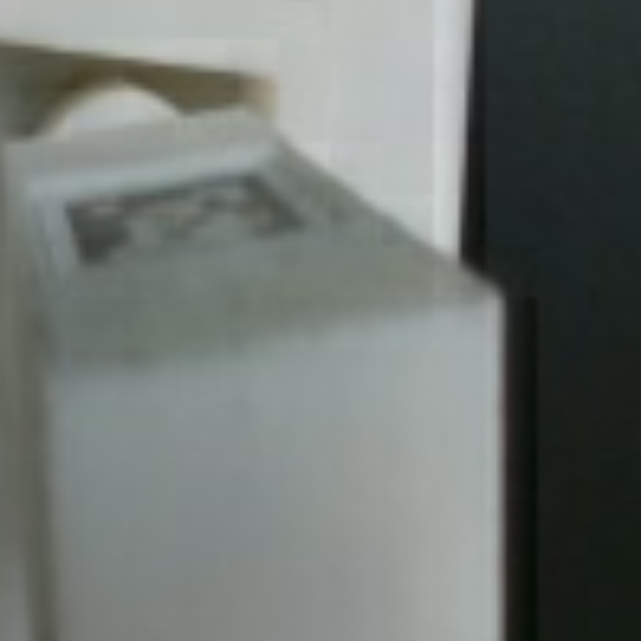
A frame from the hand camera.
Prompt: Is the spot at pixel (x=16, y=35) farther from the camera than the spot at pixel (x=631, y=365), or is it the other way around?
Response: spot at pixel (x=631, y=365)

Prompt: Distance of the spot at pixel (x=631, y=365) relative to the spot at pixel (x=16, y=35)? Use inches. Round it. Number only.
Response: 4

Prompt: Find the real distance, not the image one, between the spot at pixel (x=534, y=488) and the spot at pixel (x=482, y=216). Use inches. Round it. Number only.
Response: 1

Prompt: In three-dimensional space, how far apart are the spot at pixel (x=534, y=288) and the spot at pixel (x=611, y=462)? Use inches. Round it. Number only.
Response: 1

